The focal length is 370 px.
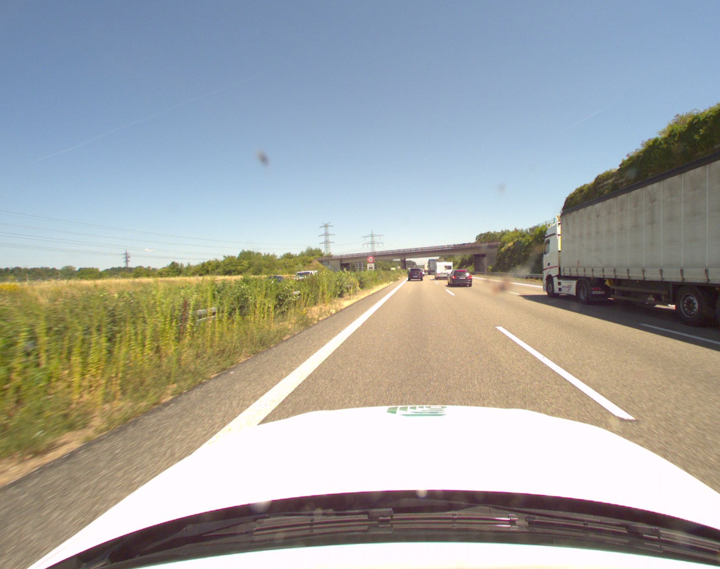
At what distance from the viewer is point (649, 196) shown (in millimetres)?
9387

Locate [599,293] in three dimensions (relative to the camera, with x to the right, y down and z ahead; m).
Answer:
(9.05, 0.35, 12.74)

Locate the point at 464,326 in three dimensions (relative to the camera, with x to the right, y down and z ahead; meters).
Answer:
(2.78, 1.08, 9.43)

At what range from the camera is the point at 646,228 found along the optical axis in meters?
9.63

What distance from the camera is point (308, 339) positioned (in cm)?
848

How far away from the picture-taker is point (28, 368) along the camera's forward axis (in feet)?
15.0

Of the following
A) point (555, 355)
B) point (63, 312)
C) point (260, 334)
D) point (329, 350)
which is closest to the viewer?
point (63, 312)

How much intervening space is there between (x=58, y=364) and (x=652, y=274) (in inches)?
497

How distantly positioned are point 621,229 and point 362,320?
8.89 meters

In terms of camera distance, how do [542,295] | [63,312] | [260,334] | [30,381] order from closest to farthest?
1. [30,381]
2. [63,312]
3. [260,334]
4. [542,295]

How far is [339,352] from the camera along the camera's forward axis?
7.08 metres

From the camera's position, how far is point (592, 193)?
141 feet

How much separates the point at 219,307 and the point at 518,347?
5.89 metres

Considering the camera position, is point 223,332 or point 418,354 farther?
point 223,332

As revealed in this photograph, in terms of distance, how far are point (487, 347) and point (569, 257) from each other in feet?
36.6

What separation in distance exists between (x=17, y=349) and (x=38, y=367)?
10.6 inches

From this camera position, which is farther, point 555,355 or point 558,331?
point 558,331

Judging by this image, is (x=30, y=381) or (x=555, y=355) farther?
(x=555, y=355)

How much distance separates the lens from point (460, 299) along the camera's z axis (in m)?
17.8

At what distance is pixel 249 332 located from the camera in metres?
8.68

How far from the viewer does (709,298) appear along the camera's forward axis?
7.45 metres

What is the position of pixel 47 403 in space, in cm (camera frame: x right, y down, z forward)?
(-291, 110, 404)

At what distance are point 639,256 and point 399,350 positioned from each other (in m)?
8.51
